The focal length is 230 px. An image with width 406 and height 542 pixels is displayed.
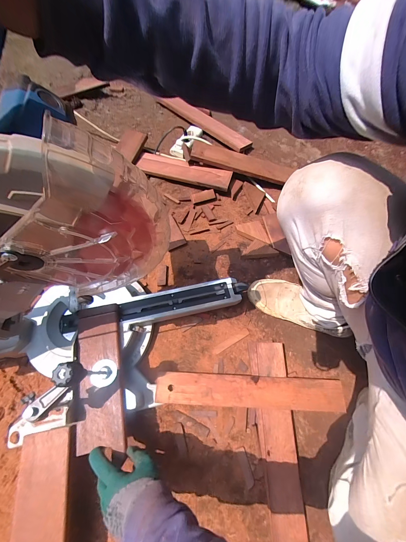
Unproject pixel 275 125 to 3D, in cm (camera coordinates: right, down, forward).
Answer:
(9.4, -18.7, 29.0)

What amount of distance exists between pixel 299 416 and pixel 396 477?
32.3 centimetres

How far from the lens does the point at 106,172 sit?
0.207 metres

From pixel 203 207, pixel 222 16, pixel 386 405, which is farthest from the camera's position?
pixel 203 207

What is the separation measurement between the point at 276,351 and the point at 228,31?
0.571 m

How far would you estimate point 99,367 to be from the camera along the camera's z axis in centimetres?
47.9

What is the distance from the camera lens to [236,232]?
29.57 inches

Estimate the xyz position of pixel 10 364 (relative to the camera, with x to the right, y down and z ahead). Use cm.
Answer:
(-47.6, 23.1, 55.7)

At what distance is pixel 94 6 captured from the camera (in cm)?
16.4

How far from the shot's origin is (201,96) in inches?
9.67

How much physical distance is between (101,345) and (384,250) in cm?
54.1

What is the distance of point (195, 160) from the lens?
77.8 cm

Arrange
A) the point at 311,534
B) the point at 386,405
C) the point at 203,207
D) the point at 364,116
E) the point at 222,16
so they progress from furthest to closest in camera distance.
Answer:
the point at 203,207
the point at 311,534
the point at 386,405
the point at 364,116
the point at 222,16

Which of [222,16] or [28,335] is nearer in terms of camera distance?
[222,16]

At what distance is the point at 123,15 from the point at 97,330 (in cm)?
50.5

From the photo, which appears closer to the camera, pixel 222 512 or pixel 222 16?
pixel 222 16

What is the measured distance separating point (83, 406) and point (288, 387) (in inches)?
17.32

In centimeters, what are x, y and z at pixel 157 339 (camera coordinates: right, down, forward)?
(-12.1, 17.9, 59.3)

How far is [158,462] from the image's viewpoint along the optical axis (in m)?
0.489

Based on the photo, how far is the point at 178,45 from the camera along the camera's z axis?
0.657 ft

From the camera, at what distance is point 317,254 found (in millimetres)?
331

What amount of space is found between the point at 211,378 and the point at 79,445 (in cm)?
28.0

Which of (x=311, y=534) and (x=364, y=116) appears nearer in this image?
(x=364, y=116)
